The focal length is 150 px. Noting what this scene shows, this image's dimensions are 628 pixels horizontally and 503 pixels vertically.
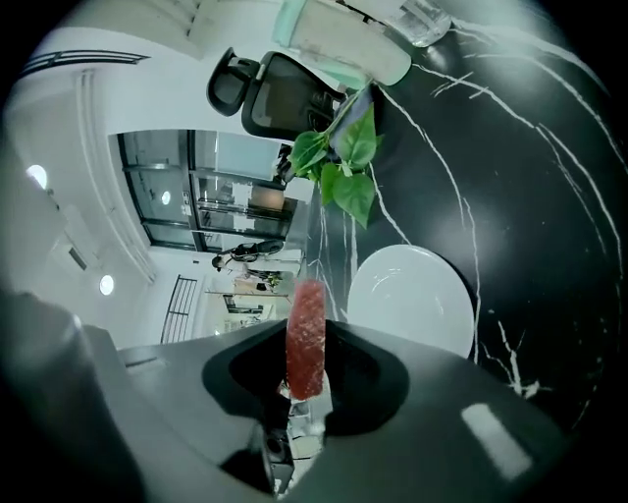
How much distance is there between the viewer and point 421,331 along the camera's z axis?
10.5cm

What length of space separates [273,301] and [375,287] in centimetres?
601.5

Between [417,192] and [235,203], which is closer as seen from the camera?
[417,192]

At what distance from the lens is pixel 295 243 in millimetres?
3360

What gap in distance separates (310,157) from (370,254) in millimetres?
274

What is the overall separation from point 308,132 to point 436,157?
297mm

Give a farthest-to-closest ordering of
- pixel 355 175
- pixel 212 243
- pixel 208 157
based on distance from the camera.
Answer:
pixel 212 243, pixel 208 157, pixel 355 175

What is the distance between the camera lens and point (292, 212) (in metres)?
3.805

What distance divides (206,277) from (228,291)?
3.977ft

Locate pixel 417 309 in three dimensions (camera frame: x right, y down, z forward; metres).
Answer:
(0.098, 0.057, 0.114)

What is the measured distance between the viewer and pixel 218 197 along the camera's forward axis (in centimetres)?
311.3

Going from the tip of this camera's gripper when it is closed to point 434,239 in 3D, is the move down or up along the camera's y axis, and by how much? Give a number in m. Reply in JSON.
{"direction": "up", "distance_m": 0.061}

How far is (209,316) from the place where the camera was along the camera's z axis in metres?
4.378

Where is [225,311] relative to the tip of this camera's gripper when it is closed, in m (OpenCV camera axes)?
(-3.841, 2.811, 5.731)

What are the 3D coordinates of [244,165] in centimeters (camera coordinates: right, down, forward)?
(-137.2, -172.0, 270.7)

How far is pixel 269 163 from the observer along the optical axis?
2775 millimetres

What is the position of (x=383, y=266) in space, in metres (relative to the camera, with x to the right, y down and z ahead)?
(0.083, 0.021, 0.160)

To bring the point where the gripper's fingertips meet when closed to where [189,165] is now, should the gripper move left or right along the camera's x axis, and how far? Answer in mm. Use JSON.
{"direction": "left", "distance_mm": 2549}

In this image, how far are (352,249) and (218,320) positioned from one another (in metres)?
7.342

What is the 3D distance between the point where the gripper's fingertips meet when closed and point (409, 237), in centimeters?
13.2

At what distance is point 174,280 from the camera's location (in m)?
4.189

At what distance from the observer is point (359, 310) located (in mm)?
187

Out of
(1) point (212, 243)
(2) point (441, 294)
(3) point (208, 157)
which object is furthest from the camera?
(1) point (212, 243)

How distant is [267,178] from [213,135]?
1.418 m

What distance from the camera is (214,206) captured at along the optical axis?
325.0cm

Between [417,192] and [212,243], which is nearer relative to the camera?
[417,192]
